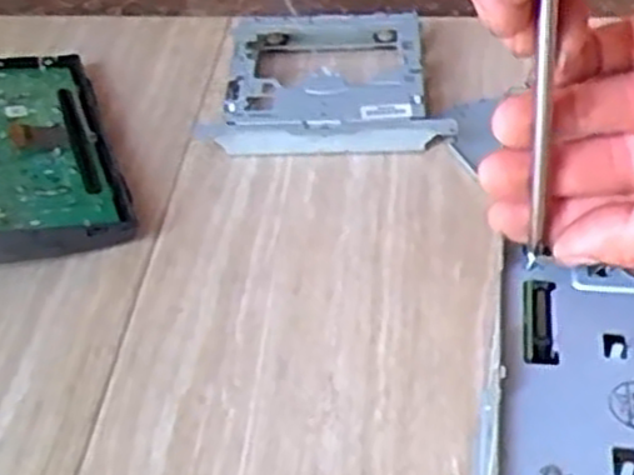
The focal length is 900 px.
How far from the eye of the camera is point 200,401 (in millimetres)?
477

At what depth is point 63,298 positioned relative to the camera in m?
0.528

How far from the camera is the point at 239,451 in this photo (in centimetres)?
45.8

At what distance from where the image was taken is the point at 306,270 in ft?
1.758

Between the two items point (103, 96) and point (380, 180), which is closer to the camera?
point (380, 180)

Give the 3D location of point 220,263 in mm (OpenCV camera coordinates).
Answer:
(-58, 16, 547)

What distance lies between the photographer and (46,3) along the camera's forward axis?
0.755 m

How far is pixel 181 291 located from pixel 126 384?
7.1cm

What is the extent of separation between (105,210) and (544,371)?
0.343 metres

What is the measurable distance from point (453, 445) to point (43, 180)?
0.299m

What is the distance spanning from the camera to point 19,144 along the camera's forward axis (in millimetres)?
585

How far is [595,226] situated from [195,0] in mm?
550

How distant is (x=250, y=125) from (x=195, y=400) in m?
0.204

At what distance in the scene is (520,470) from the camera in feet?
0.863

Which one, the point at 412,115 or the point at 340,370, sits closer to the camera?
the point at 340,370

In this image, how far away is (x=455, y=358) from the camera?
48.9 centimetres

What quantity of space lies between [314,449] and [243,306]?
104 mm

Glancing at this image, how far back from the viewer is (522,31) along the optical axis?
0.256 meters

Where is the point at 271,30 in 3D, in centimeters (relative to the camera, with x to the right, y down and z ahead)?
(-3.4, -15.8, 68.9)

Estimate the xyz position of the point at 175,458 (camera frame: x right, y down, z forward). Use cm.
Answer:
(-7.1, 11.1, 45.2)

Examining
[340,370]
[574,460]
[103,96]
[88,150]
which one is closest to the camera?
[574,460]

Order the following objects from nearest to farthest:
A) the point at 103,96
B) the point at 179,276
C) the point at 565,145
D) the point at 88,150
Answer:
the point at 565,145
the point at 179,276
the point at 88,150
the point at 103,96

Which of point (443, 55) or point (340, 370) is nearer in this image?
point (340, 370)
